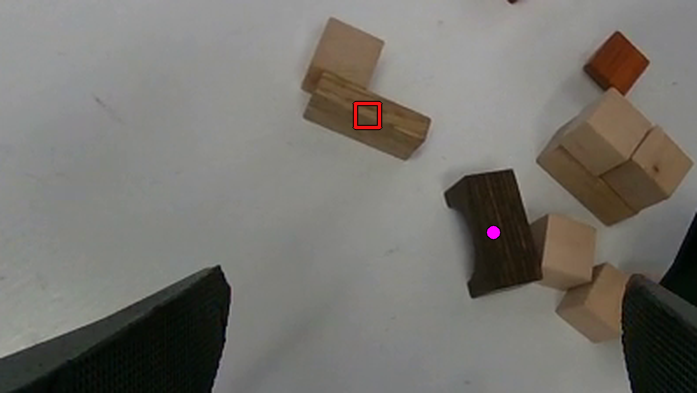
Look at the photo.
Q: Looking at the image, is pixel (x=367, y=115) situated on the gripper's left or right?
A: left
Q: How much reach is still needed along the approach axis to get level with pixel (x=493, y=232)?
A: 0.128 m
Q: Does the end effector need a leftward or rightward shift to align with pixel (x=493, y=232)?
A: right
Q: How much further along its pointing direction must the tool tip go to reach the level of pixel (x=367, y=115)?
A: 0.166 m
